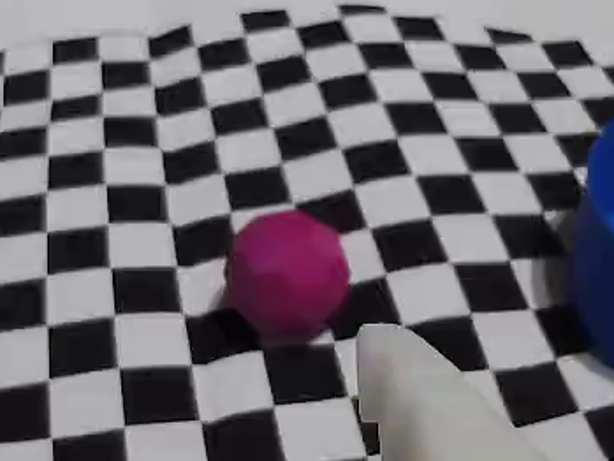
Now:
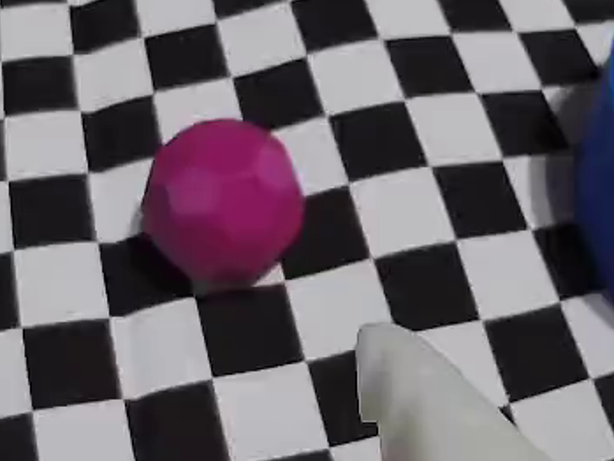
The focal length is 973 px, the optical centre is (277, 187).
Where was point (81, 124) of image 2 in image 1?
[172, 233]
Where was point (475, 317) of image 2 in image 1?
[485, 367]
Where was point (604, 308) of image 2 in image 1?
[592, 363]
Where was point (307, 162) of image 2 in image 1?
[352, 260]
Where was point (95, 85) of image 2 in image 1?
[184, 207]
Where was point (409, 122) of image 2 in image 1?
[434, 232]
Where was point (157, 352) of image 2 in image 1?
[229, 388]
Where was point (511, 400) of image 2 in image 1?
[515, 425]
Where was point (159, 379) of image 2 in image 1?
[230, 407]
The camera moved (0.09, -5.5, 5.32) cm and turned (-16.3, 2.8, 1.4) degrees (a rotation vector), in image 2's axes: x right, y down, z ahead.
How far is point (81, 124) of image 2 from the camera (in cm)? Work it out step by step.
In image 1: (172, 233)
Lens distortion: small
With the camera's turn undone = (172, 233) rotated by (16.3, -2.8, -1.4) degrees = (117, -46)
Disparity in y = -46 - 124 = -170 px
Pixels from centre = -46 - 187 = -233 px
Depth = (focal length * move down - pixels from centre * move ahead) / disparity = (973 * (-5.5) - (-233) * 5.32) / (-170) = (-5351.5 - (-1239.56)) / (-170) = -4111.94 / (-170) = 24.2 cm
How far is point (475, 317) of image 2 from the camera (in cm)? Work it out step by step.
In image 1: (485, 367)
Lens distortion: too large to triangulate
Depth by eye ~ 20.9 cm
